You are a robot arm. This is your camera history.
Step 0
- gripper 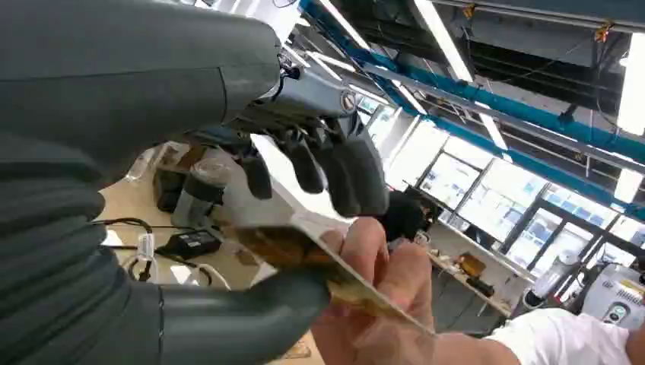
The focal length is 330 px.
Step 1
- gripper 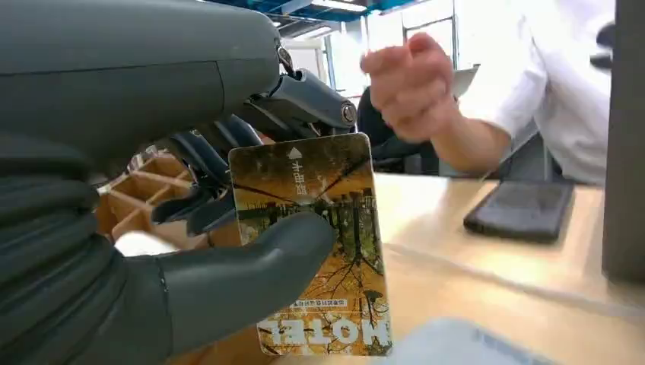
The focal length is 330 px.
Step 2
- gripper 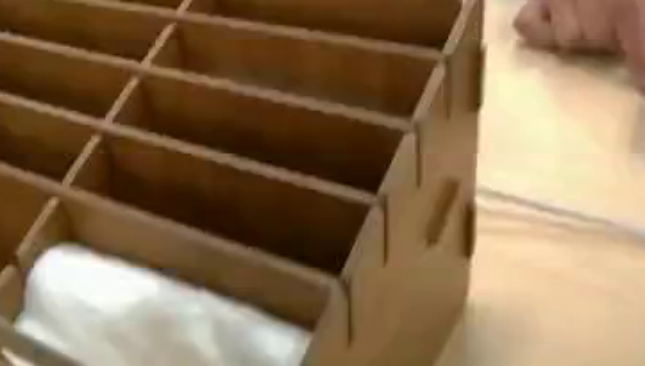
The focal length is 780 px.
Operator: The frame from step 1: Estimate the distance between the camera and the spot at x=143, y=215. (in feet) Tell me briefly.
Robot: 0.8ft, roughly.
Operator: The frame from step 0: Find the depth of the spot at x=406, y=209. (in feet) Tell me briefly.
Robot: That's 7.5ft.
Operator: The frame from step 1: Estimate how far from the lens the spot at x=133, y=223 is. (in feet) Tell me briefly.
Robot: It's roughly 0.8ft from the lens.
